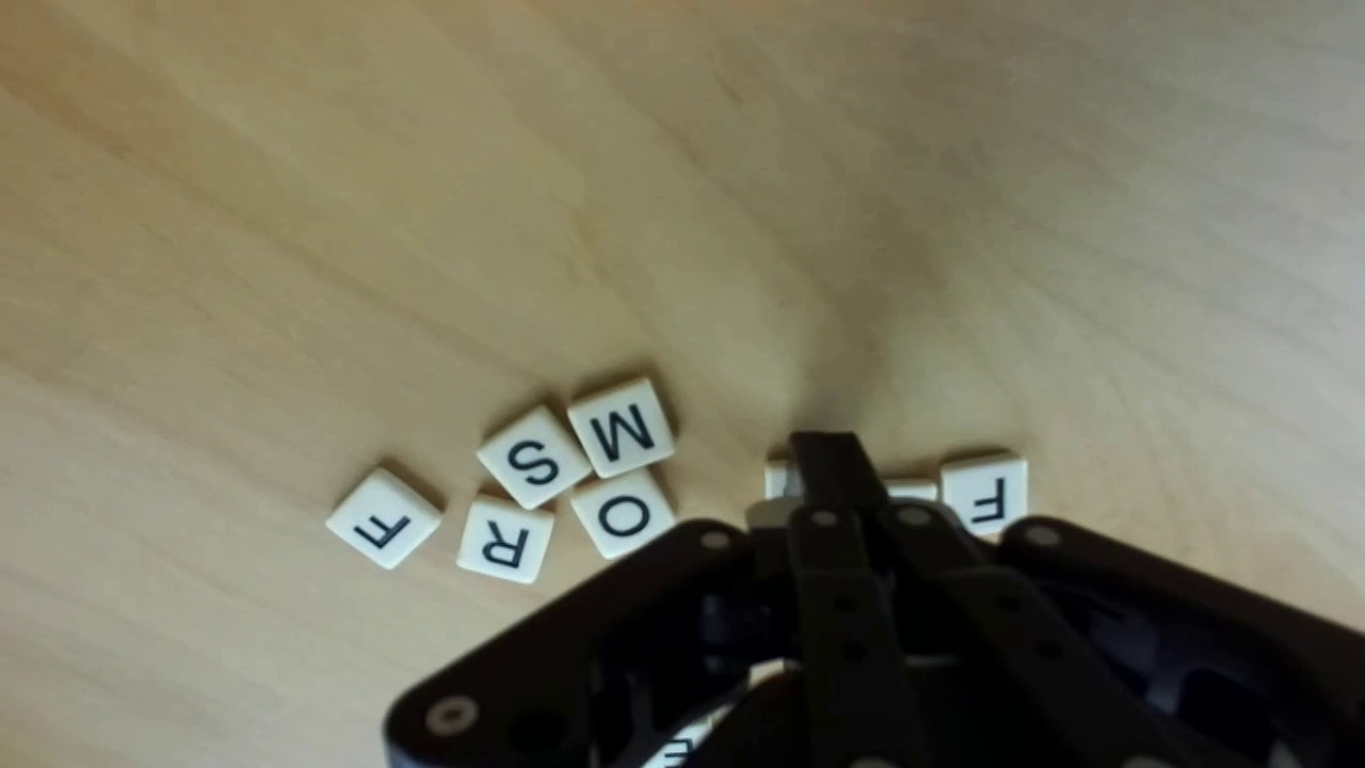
In reality, the white tile near <386, 518> is 18 mm wide.
